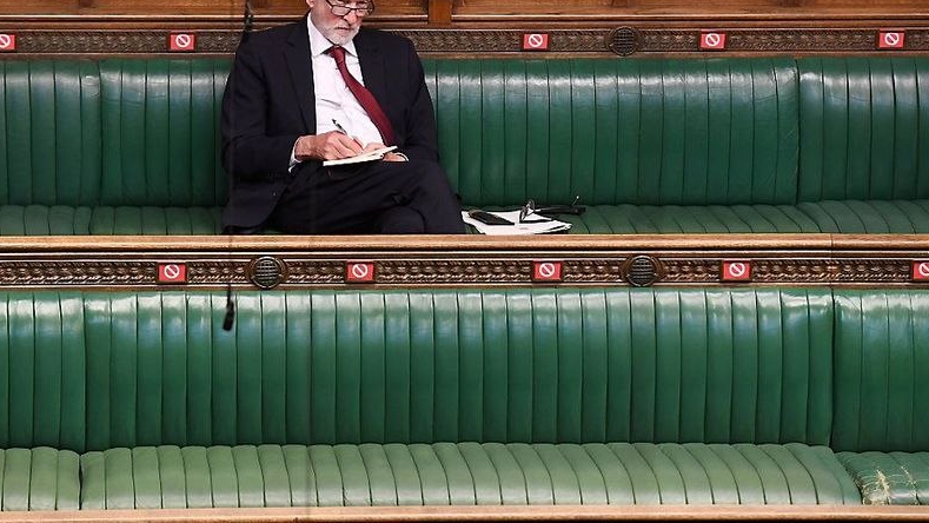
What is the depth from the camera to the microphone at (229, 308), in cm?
975.0
